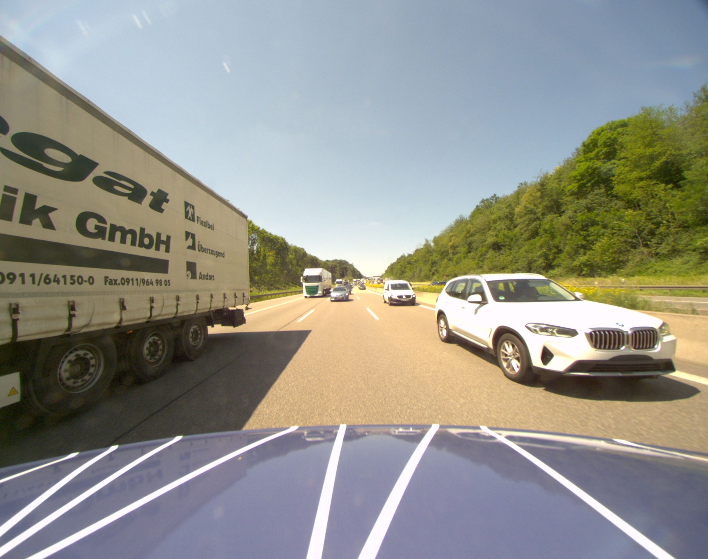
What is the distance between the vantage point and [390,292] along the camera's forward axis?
2055 centimetres

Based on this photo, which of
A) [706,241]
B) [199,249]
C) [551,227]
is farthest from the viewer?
[551,227]

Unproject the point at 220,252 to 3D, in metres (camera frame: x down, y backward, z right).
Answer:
(-0.68, -6.98, -3.52)

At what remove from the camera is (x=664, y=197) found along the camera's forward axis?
1280 inches

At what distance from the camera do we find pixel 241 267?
8.43m

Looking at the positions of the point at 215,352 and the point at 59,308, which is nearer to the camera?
the point at 59,308

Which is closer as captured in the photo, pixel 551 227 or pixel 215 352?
pixel 215 352

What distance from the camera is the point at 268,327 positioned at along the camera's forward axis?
1127 centimetres

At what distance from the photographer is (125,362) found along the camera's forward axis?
157 inches

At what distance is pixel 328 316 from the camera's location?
14193mm

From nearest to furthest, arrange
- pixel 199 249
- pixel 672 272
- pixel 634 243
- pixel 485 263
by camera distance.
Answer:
pixel 199 249 → pixel 672 272 → pixel 634 243 → pixel 485 263

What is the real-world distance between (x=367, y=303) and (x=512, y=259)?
154ft

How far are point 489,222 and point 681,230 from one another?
42.5 metres

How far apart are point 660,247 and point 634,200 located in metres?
8.86

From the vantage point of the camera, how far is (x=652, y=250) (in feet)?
104

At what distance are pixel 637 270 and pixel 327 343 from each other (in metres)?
41.3

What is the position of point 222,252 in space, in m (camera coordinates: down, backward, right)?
(-0.70, -7.11, -3.53)

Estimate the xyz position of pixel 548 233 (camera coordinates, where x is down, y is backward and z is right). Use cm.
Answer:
(-811, -5055, 3428)

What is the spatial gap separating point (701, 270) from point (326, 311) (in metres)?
34.6

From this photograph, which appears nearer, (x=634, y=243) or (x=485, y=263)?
(x=634, y=243)

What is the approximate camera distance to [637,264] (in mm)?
31955

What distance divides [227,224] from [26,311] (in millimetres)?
5235

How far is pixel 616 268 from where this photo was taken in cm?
3487
